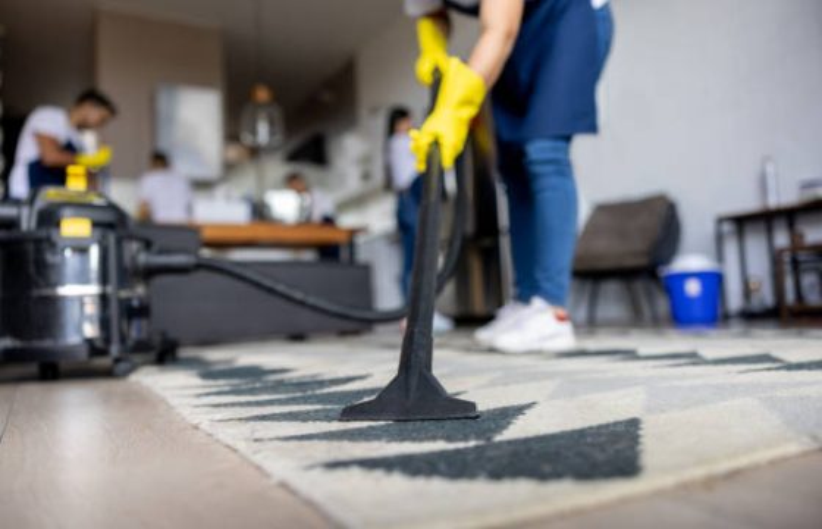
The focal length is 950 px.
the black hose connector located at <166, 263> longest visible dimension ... 0.17 meters
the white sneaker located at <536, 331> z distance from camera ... 2.51 meters
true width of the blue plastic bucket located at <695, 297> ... 0.28 meters
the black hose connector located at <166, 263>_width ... 0.05 meters
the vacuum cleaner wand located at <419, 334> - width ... 0.04 meters
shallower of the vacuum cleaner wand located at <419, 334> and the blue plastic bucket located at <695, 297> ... the vacuum cleaner wand
